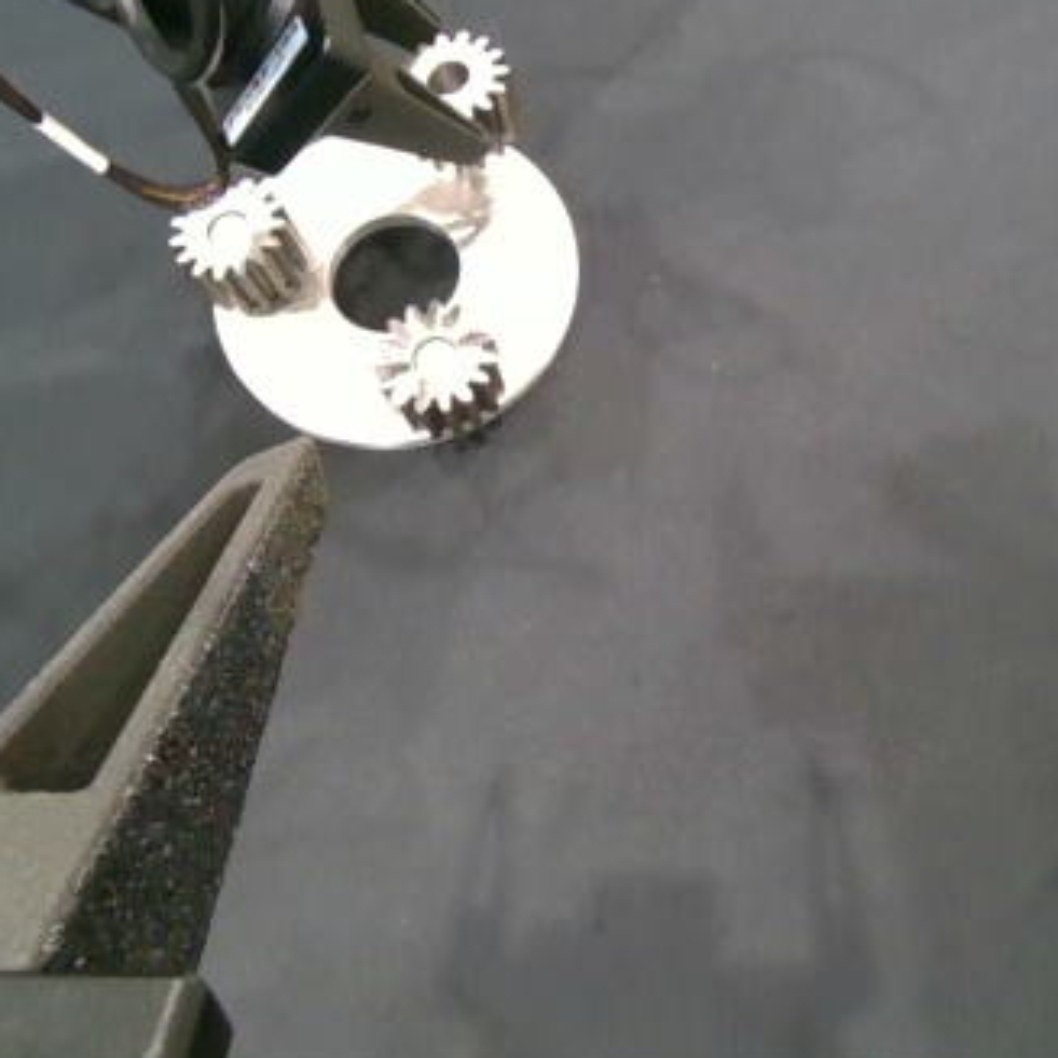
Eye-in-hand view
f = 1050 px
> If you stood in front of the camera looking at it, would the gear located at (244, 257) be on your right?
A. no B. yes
B
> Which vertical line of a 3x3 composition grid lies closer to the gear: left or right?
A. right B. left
B
